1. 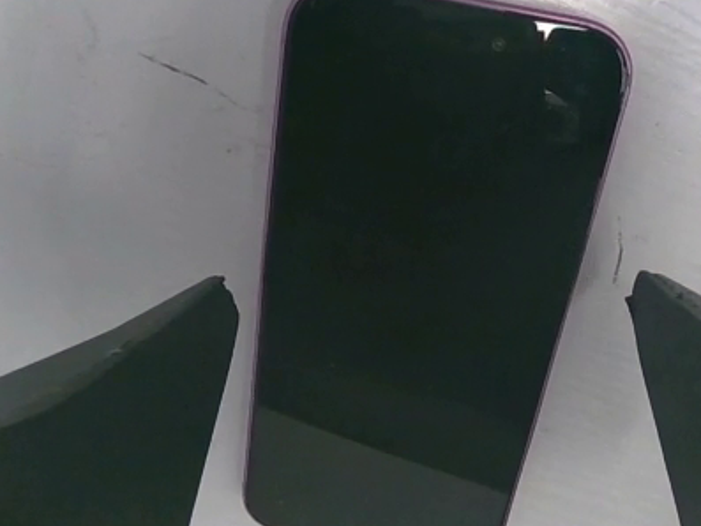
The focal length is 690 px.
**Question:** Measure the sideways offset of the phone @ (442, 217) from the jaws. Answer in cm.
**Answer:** right: 0.2 cm

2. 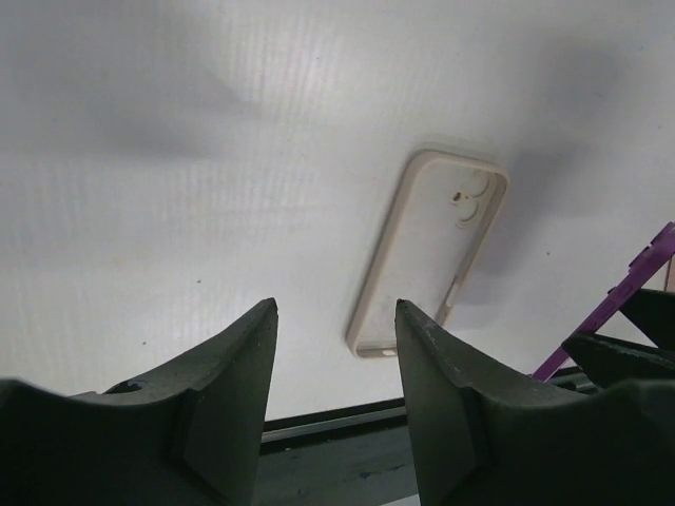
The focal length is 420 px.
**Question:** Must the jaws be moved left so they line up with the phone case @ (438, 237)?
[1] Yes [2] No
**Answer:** 2

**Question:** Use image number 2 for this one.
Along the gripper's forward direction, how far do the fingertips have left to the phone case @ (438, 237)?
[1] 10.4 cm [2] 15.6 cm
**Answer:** 1

